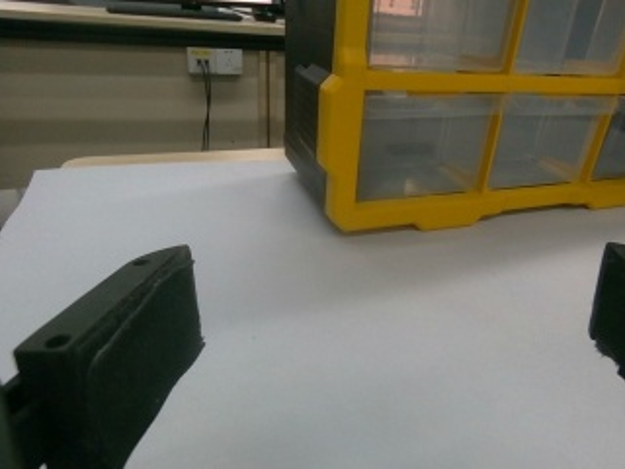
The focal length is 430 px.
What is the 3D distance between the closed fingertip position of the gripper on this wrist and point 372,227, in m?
0.23

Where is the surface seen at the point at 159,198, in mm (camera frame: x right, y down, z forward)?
(-130, -31, 377)

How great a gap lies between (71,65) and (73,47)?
55mm

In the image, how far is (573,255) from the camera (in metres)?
0.31

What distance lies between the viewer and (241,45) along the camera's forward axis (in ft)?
4.91

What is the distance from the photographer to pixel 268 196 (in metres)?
0.39

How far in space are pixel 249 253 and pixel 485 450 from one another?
0.19 m

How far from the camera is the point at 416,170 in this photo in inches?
12.92

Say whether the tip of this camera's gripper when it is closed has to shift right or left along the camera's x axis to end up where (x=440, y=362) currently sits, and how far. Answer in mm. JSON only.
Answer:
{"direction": "right", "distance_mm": 47}

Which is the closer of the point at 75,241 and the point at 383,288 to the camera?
the point at 383,288

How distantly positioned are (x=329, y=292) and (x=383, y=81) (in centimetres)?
14.1

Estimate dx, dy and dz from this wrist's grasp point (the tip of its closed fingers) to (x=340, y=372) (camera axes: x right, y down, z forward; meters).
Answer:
(-0.006, 0.061, 0.097)

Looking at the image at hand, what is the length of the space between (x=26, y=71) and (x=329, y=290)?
1.52m

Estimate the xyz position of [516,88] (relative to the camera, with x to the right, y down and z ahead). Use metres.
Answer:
(0.155, -0.111, 0.308)

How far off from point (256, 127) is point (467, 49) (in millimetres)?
1431

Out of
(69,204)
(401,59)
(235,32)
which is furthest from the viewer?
(235,32)

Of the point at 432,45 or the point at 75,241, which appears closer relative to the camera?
the point at 432,45

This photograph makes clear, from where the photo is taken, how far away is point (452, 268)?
0.961 feet

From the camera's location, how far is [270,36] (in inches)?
58.88

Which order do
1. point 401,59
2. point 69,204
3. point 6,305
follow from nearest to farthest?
point 6,305 → point 401,59 → point 69,204

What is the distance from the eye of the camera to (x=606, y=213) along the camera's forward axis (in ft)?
1.26

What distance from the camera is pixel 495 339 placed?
0.23 metres

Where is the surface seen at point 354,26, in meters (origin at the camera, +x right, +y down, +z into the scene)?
(0.026, -0.126, 0.255)

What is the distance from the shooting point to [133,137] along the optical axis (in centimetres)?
156.1

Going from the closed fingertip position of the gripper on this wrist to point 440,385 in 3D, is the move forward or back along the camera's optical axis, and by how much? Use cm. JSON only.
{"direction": "forward", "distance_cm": 9.0}

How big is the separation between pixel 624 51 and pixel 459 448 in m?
0.35
